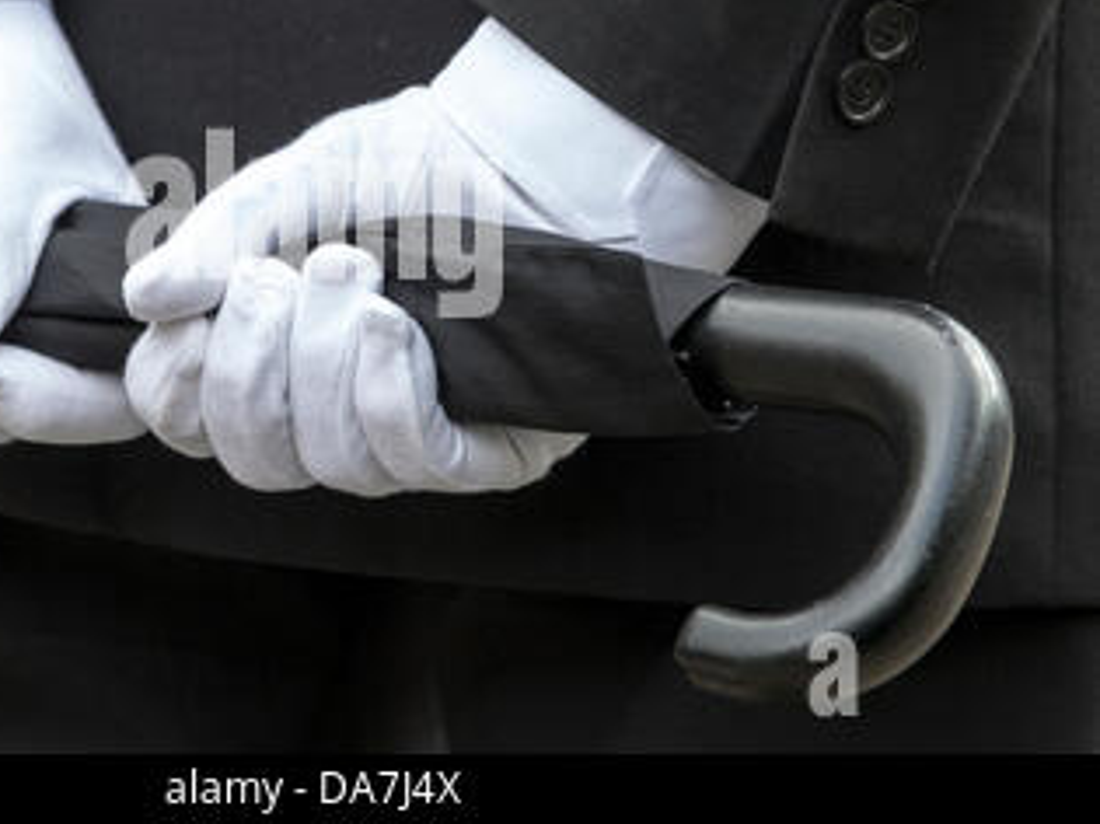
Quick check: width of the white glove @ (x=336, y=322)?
11 cm
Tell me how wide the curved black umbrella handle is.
10 cm
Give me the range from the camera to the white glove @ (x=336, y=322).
127 cm
